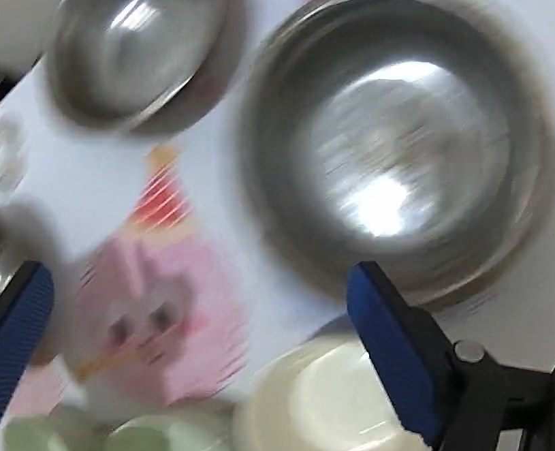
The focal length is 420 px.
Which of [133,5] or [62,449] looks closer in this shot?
[62,449]

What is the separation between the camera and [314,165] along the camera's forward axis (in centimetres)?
26.9

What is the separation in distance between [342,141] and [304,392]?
172 millimetres

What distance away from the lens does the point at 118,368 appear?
1.093 ft

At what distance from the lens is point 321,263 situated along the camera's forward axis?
0.231 metres

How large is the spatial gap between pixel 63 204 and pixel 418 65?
12.83 inches

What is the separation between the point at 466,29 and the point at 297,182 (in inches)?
5.42

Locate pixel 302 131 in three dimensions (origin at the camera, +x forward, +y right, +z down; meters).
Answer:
(0.262, 0.017, -0.059)

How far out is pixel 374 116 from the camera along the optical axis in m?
0.261

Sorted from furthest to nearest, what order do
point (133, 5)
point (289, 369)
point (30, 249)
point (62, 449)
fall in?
point (30, 249)
point (133, 5)
point (62, 449)
point (289, 369)

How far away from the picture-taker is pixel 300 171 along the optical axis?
0.263 metres

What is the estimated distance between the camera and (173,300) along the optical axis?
314mm

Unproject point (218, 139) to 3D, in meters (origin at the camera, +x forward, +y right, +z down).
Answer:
(0.303, -0.043, -0.064)

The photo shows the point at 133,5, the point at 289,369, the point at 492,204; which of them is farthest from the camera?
the point at 133,5

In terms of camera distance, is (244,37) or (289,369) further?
(244,37)

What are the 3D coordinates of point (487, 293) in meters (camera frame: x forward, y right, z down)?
(0.237, 0.132, 0.046)

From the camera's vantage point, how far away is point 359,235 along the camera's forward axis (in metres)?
0.260

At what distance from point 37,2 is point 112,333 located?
36.68 inches

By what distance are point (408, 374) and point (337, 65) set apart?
209 millimetres

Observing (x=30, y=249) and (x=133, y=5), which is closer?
(x=133, y=5)

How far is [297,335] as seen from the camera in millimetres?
279

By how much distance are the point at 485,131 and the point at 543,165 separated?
0.056m

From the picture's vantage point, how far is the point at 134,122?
0.906ft
